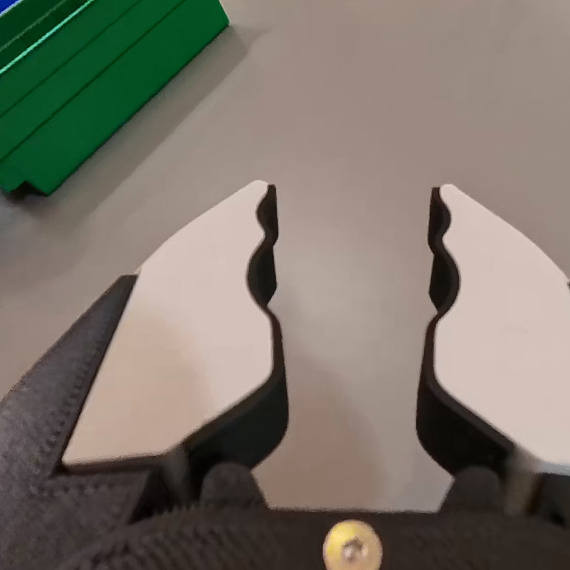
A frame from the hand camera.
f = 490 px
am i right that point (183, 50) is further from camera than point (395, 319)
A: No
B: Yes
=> B
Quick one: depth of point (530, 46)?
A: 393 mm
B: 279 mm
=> B
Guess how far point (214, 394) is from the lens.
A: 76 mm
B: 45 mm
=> A
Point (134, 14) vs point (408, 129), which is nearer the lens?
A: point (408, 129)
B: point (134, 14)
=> A
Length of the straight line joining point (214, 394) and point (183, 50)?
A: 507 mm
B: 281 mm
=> A
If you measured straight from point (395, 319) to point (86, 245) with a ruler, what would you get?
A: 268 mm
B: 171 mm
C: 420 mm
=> A
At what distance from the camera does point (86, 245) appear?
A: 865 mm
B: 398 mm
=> B
